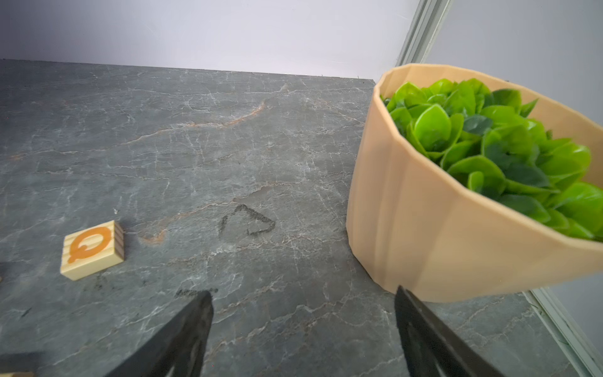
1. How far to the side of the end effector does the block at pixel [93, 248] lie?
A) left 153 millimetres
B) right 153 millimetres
A
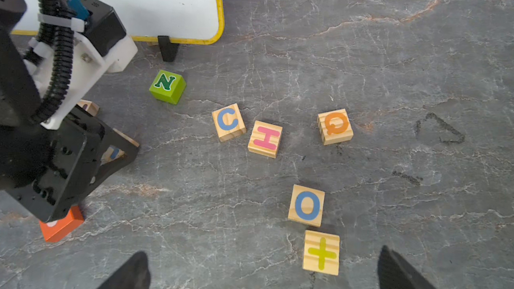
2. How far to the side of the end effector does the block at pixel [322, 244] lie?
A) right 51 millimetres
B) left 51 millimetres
A
